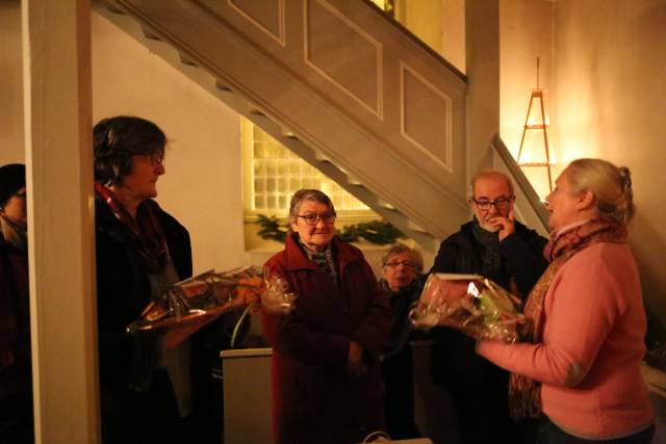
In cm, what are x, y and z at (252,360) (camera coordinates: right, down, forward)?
(-45, 77, 311)

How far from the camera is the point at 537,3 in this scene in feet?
21.3

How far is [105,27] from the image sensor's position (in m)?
6.65

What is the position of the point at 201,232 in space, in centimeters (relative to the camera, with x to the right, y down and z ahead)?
(-164, 13, 701)

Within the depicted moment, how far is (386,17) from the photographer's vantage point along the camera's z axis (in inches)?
171

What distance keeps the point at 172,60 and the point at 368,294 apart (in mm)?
3629

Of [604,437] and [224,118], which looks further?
[224,118]

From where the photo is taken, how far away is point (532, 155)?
6148mm

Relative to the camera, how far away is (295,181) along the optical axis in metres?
7.63

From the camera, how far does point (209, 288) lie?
6.02ft

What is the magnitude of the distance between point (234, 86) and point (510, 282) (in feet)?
8.47

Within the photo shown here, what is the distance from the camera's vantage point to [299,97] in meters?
4.23

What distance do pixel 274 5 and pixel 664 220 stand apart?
345cm

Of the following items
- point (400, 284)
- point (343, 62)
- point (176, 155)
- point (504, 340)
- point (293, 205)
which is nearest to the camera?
point (504, 340)

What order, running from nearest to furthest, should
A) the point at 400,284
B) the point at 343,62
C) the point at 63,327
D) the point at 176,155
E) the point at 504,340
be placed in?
1. the point at 63,327
2. the point at 504,340
3. the point at 400,284
4. the point at 343,62
5. the point at 176,155

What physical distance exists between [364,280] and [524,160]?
13.4 ft

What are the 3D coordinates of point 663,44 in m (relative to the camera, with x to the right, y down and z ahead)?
(2.55, -1.37, 4.32)

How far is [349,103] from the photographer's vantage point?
4.30 m

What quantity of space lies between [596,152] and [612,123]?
1.37 ft

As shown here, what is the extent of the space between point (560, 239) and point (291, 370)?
1.28 meters

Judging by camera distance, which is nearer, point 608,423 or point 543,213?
point 608,423

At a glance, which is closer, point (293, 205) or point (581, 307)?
point (581, 307)

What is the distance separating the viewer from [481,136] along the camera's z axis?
4.51m
